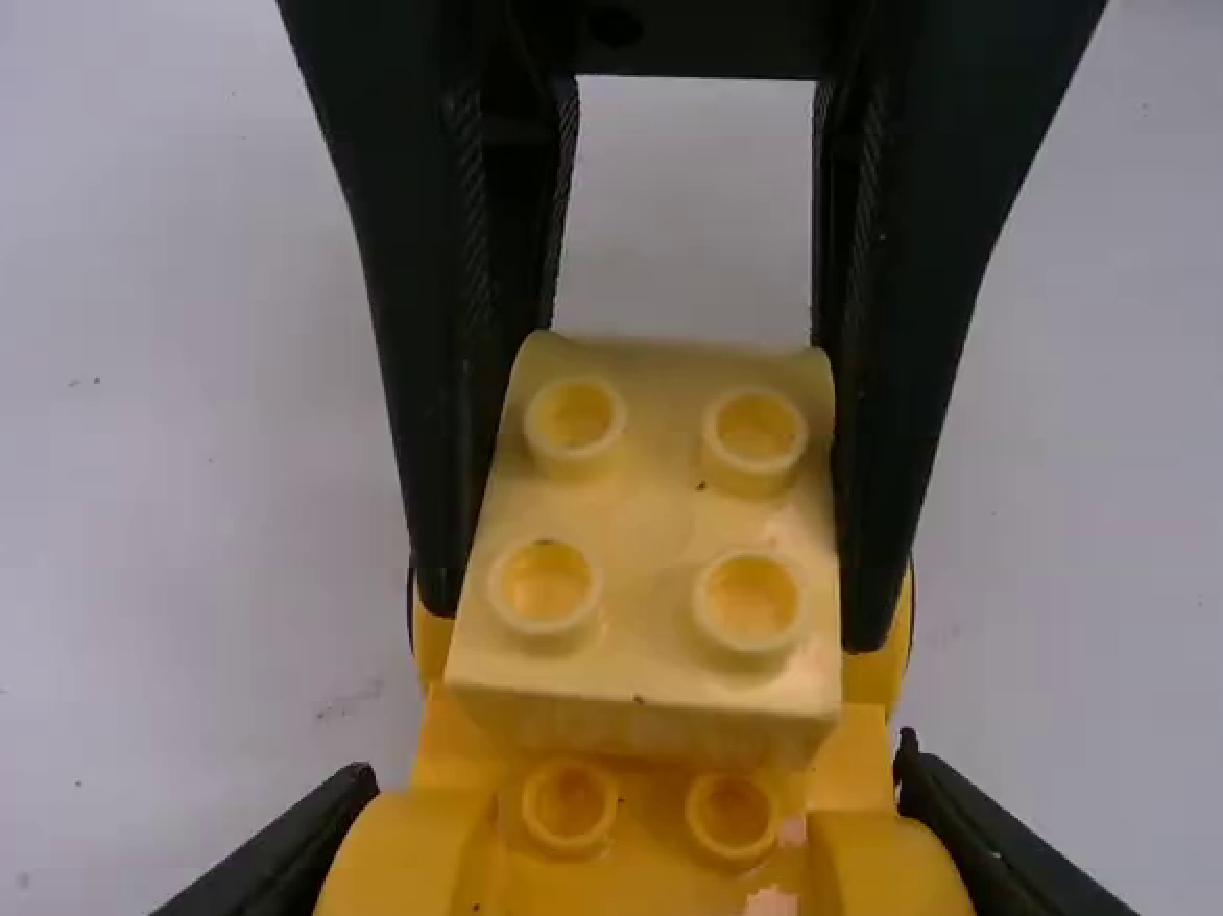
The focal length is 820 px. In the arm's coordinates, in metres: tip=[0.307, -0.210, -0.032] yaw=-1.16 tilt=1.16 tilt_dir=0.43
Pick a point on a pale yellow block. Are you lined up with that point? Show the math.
Pale yellow block: at (662, 514)
Where the gripper would land, going straight down: (639, 804)
Error right in the picture: about 0.004 m
Error up in the picture: about 0.015 m
Picture right, in the arm's axes = (cos(yaw), sin(yaw)) = (cos(-1.16), sin(-1.16)) = (0.399, -0.917)
Picture up, in the arm's axes = (-sin(yaw), cos(yaw)) = (0.917, 0.399)
Move = error right * picture right + error up * picture up = 0.004 * (0.399, -0.917) + 0.015 * (0.917, 0.399) = (0.015, 0.002) m
Goal = tip + move = (0.307, -0.210) + (0.015, 0.002) = (0.322, -0.208) m
Length of the move = sqrt(0.015^2 + 0.002^2) = 0.015 m
Lined up (within 0.02 m)? 0.015 < 0.02, so yes
